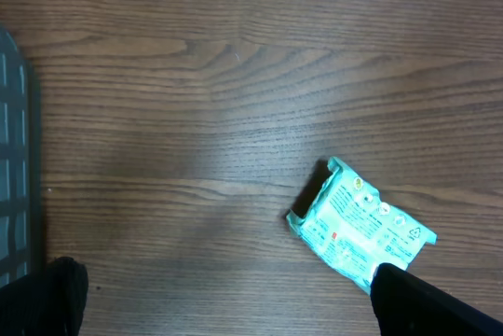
Q1. Is it a move to the right to line the TCP up with the teal packet at [359, 232]? (yes/no)
A1. yes

Q2. How far should I advance the hand so its fingertips are level with the teal packet at [359, 232]?
A2. Approximately 5.2 inches.

